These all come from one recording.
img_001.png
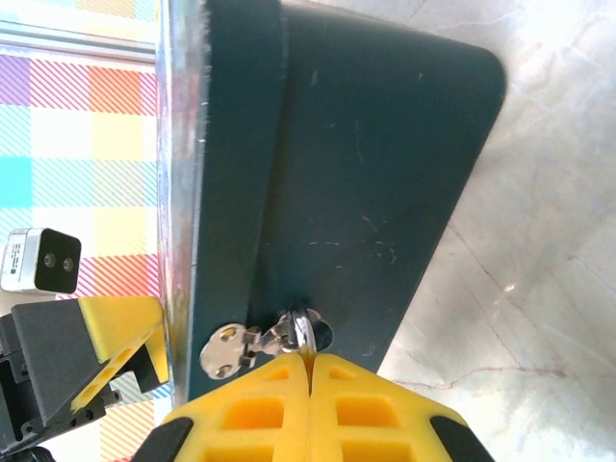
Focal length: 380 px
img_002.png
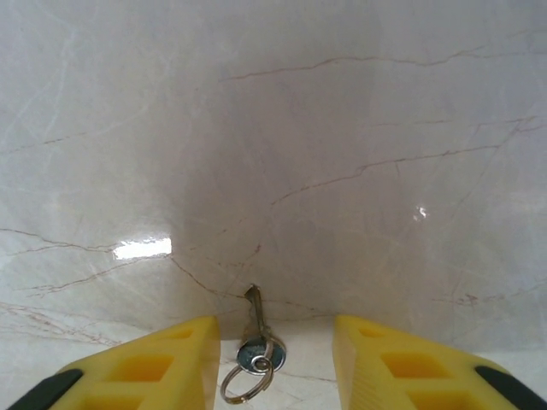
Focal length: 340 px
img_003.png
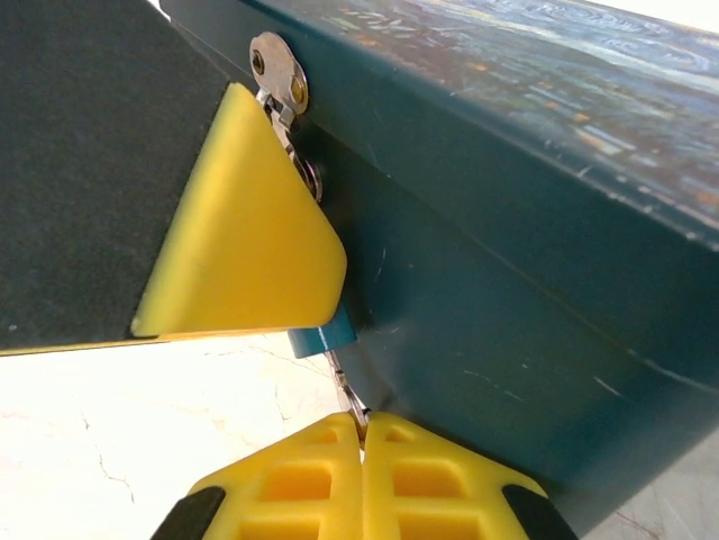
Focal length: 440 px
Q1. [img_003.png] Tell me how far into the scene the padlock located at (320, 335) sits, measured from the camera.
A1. Around 87 millimeters

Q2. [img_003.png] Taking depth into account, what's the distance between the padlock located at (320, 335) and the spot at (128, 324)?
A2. Around 42 millimeters

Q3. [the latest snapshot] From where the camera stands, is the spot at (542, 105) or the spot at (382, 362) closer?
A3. The spot at (542, 105)

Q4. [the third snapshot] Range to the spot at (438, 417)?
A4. Around 87 millimeters

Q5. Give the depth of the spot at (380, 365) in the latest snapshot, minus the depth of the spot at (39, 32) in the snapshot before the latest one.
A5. 29 millimeters

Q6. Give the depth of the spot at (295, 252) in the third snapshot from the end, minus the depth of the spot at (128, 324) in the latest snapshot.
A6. 44 millimeters

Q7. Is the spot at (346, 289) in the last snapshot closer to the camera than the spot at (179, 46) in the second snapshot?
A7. No

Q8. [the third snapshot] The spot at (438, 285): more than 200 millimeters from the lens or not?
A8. No

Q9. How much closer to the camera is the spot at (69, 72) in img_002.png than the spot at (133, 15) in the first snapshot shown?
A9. 549 millimeters

